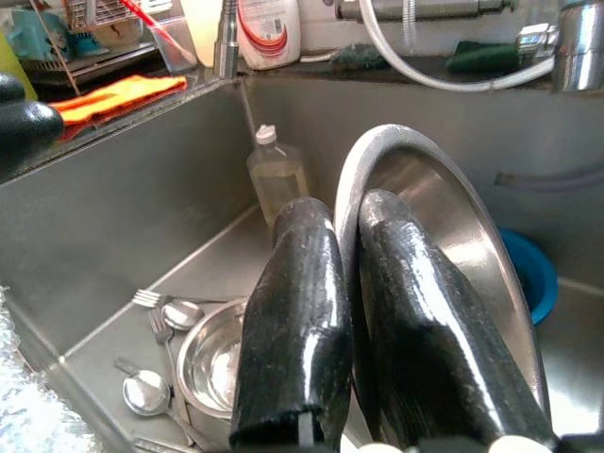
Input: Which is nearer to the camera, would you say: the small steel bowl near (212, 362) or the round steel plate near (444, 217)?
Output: round steel plate
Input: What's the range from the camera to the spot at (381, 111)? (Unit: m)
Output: 0.429
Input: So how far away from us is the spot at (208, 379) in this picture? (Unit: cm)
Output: 38.2
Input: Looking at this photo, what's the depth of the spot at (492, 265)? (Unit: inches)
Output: 7.2
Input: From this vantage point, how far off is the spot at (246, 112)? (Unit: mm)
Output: 568
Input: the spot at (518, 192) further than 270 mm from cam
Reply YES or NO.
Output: YES.
